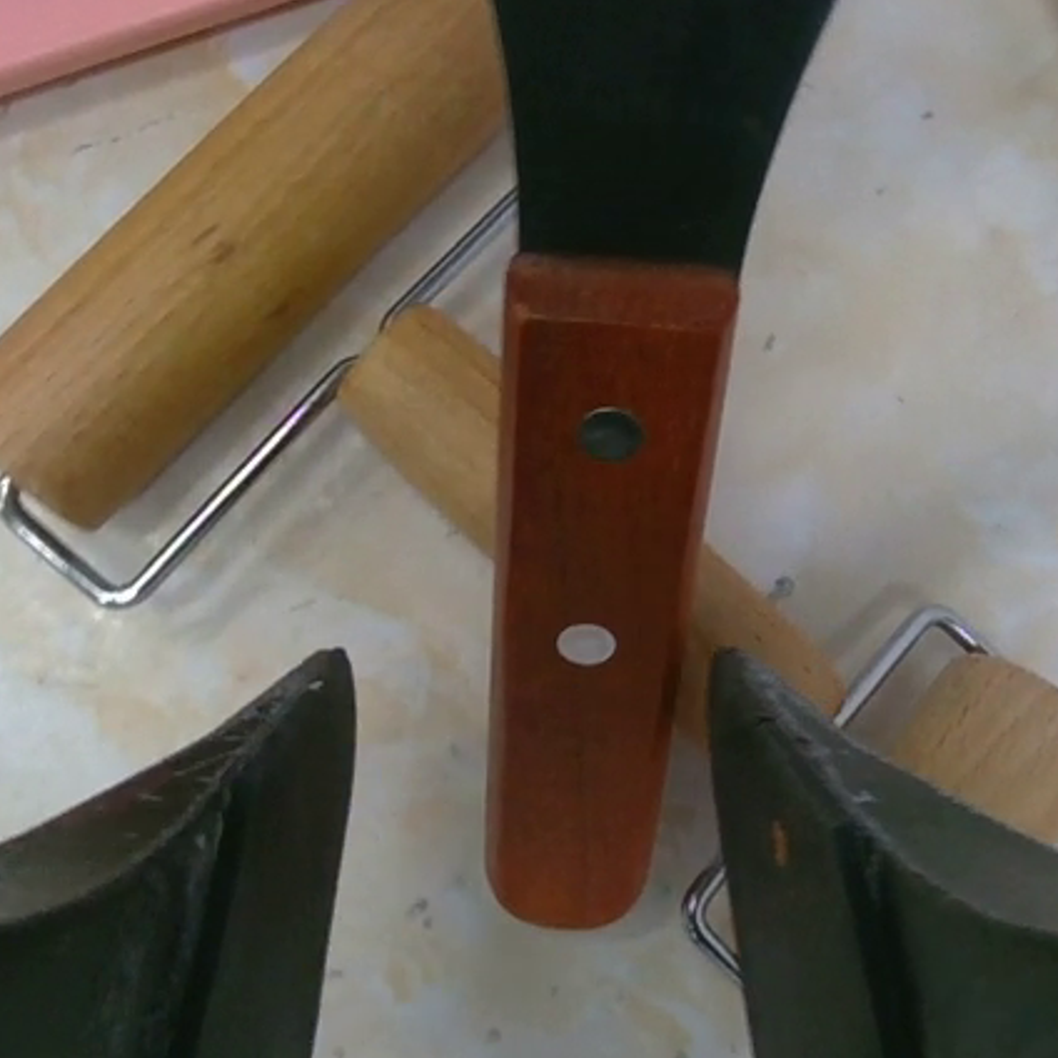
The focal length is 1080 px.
Does the red-brown wooden handle fail to be farther from the lens than the double-ended wooden roller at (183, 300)?
=> yes
A bar sliding in from the right side of the image would reach which one last, the double-ended wooden roller or the red-brown wooden handle?
=> the double-ended wooden roller
Suppose a straight sweep across the picture passes the double-ended wooden roller and then the red-brown wooden handle. Does it end on the right or left side?
=> right
Were the two exactly the same model, which would appear tinier in this gripper's view, the double-ended wooden roller or the red-brown wooden handle?
=> the double-ended wooden roller
